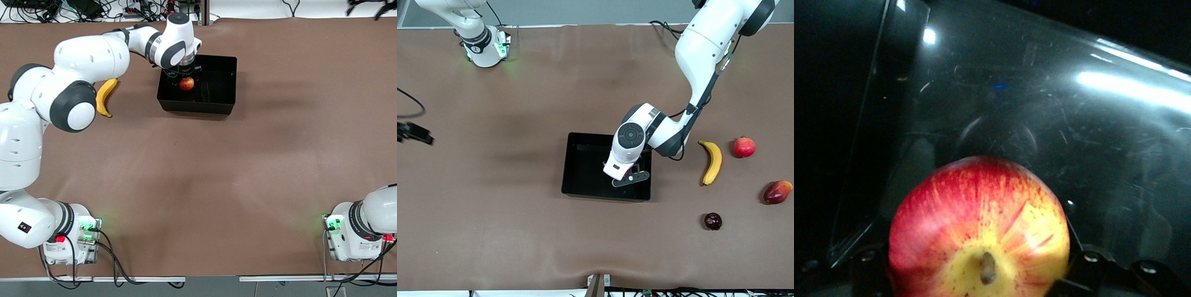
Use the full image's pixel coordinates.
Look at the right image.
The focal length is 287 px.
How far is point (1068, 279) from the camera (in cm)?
9.2
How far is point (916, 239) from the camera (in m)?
0.10
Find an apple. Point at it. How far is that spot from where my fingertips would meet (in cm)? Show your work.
Where the fingertips would meet: pixel (987, 235), depth: about 16.4 cm
Apple: pixel (980, 238), depth: about 9.7 cm
Forward = object depth - fingertip depth = 9.7 - 16.4 = -6.7 cm
Right of the fingertips: about 0.2 cm
Down from the fingertips: about -2.4 cm
Total distance = sqrt(forward^2 + right^2 + down^2) = sqrt((-6.7)^2 + 0.2^2 + (-2.4)^2) = 7.1 cm
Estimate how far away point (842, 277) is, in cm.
10.2
